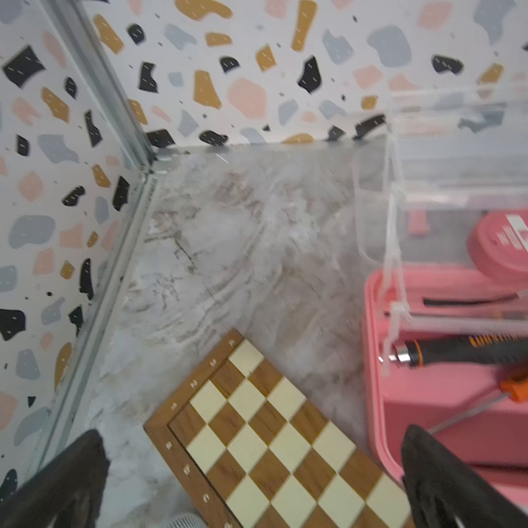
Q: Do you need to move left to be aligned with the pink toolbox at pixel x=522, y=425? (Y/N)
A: N
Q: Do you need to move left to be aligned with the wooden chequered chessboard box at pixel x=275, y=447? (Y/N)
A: N
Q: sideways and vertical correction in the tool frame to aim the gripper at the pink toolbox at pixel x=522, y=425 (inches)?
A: right 9.2 inches and down 5.4 inches
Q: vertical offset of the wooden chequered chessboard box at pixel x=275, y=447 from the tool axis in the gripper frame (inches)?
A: down 5.8 inches
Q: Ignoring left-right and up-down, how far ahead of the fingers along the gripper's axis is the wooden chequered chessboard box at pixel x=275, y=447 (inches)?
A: approximately 3.9 inches
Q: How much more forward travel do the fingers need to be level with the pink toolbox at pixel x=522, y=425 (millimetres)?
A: approximately 110 millimetres
